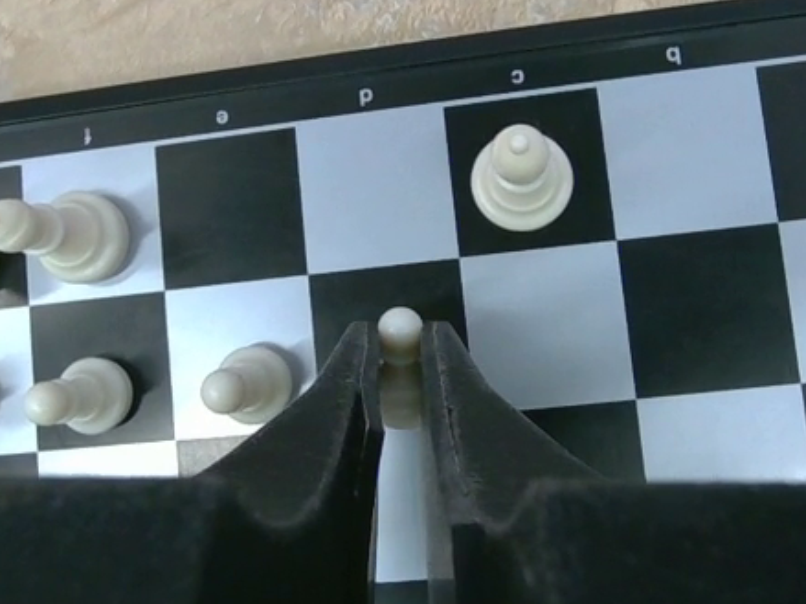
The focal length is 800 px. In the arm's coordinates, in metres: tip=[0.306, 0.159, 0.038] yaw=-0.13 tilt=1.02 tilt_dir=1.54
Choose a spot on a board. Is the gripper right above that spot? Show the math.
Board: pixel (759, 320)
Going straight down, the gripper lands at: (412, 341)
Offset right in the picture ≈ 0.068 m
Offset up in the picture ≈ 0.004 m
Picture right, in the arm's axes = (cos(yaw), sin(yaw)) = (cos(-0.13), sin(-0.13)) = (0.992, -0.130)
Picture up, in the arm's axes = (-sin(yaw), cos(yaw)) = (0.130, 0.992)
Move = offset right × picture right + offset up × picture up = 0.068 × (0.992, -0.130) + 0.004 × (0.130, 0.992) = (0.068, -0.005) m
Goal = tip + move = (0.306, 0.159) + (0.068, -0.005) = (0.374, 0.154) m
Length of the move = √(0.068² + (-0.005)²) = 0.068 m
Lined up (within 0.02 m)? 0.068 ≥ 0.02, so no
